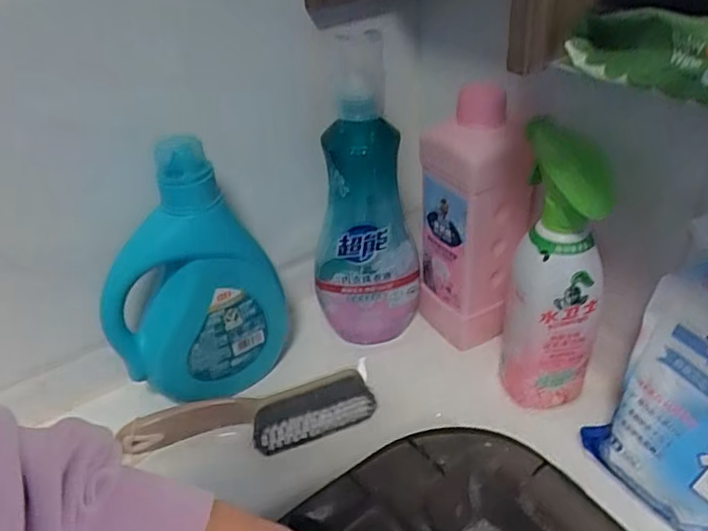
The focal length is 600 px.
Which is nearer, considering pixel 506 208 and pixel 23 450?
pixel 23 450

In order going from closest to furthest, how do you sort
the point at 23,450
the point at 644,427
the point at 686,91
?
the point at 23,450, the point at 686,91, the point at 644,427

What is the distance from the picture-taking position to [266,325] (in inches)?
21.44

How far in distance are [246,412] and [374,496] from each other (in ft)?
0.459

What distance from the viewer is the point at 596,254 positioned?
454 millimetres

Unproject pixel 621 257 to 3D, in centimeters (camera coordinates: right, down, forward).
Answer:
(20.4, -0.6, 45.7)

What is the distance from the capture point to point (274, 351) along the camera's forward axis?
21.88 inches

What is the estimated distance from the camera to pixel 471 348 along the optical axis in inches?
23.42

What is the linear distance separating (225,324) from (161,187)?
5.16 inches

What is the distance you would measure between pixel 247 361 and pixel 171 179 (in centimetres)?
18.2

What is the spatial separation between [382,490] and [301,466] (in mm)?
94

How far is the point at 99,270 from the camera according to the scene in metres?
0.522

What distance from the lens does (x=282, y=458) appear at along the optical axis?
51.0 cm

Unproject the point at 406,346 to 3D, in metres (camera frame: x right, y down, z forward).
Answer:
(0.054, 0.083, 0.613)

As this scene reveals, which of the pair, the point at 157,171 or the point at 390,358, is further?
the point at 390,358

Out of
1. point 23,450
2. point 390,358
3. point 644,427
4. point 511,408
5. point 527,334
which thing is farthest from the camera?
point 390,358

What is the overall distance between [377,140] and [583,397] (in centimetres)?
28.8

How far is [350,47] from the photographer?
1.606 ft

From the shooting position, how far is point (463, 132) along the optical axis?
48.8cm

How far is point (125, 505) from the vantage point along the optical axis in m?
0.235

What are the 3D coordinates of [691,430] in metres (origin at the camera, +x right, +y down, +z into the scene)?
(0.232, 0.113, 0.411)

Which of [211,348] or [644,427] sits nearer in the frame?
[644,427]

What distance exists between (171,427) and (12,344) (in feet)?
0.501
